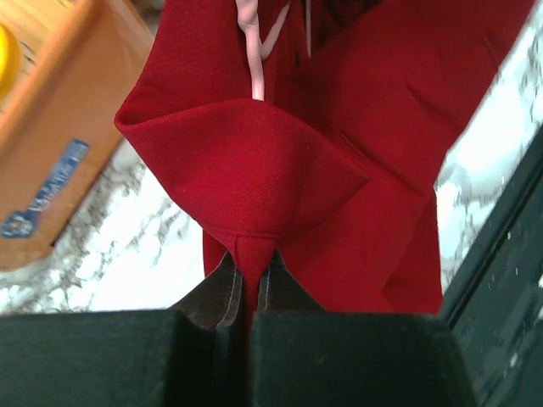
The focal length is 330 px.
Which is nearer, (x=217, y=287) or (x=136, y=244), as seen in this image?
(x=217, y=287)

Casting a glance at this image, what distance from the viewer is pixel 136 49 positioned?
34.3 cm

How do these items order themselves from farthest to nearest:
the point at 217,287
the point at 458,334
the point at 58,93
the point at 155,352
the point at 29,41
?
the point at 29,41, the point at 458,334, the point at 58,93, the point at 217,287, the point at 155,352

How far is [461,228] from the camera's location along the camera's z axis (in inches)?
13.95

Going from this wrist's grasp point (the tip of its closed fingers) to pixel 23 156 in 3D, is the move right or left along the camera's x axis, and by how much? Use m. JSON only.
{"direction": "left", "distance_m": 0.213}

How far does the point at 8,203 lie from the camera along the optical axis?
0.303 m

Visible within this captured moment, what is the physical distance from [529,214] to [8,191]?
511 mm

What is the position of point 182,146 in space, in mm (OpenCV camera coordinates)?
(-28, -19, 102)

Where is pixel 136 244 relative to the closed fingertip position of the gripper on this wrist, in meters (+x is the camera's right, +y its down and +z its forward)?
(-0.162, 0.026, 0.255)

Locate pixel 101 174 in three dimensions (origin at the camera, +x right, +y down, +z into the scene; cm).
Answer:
(-22.0, -4.3, 42.1)

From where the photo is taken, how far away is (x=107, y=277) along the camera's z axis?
1.328 ft

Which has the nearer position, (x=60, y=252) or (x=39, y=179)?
(x=39, y=179)

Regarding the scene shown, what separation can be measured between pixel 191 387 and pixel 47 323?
0.073ft

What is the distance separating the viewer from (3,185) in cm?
28.7

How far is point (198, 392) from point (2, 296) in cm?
50.9

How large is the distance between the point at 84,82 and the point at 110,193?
0.502 feet

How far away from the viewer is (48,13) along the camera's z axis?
388mm

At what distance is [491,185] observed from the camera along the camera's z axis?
355 millimetres

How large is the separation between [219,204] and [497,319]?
0.362 metres

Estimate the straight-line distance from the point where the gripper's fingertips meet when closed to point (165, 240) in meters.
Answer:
0.280

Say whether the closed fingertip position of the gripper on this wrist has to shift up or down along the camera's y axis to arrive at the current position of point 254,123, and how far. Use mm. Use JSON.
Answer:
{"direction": "up", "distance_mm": 44}

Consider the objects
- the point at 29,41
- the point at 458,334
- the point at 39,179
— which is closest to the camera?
the point at 39,179

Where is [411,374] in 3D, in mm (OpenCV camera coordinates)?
(13, 15, 30)

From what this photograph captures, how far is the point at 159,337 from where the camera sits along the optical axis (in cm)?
3.5

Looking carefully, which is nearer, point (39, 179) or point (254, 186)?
point (254, 186)

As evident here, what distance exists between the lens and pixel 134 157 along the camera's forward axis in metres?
0.416

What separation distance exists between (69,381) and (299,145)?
87mm
